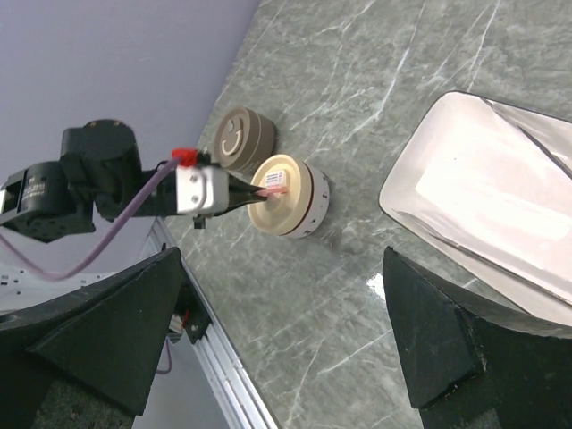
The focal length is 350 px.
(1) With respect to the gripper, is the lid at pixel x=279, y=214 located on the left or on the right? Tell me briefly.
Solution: Hmm, left.
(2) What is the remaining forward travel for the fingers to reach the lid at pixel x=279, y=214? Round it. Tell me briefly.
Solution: Something like 9 inches.
